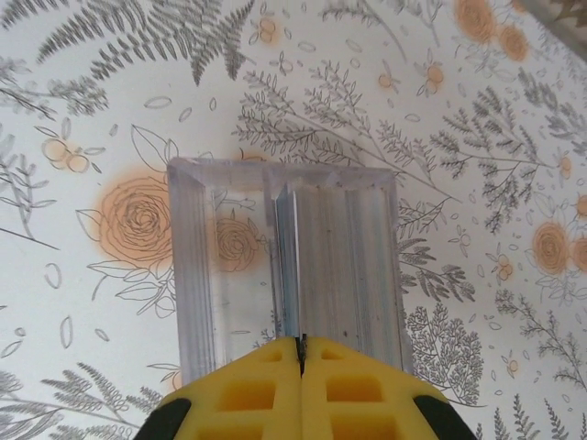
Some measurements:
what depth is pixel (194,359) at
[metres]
0.167m.
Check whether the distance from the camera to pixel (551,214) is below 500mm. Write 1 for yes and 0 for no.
1
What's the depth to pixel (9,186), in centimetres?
Estimated at 14.8cm.
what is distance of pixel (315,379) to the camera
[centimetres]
6.9cm, roughly.
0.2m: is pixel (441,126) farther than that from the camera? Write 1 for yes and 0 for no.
1
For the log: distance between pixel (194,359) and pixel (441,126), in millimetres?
Looks like 206mm.
